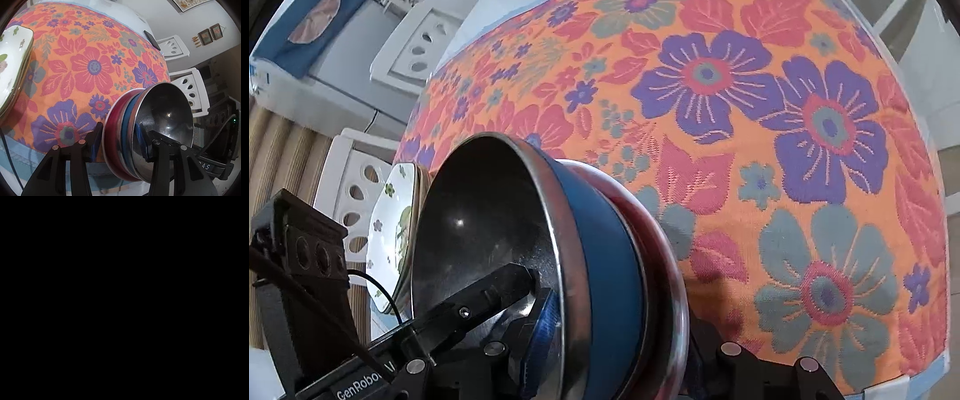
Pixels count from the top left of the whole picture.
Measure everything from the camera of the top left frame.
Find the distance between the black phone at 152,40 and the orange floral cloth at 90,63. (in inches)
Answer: roughly 17.8 in
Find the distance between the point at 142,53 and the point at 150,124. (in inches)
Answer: roughly 10.3 in
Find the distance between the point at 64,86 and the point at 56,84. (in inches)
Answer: roughly 0.6 in
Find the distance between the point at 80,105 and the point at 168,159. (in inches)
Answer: roughly 5.4 in
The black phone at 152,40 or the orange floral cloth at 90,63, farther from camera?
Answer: the black phone
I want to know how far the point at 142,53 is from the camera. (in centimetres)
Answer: roughly 29.9 cm
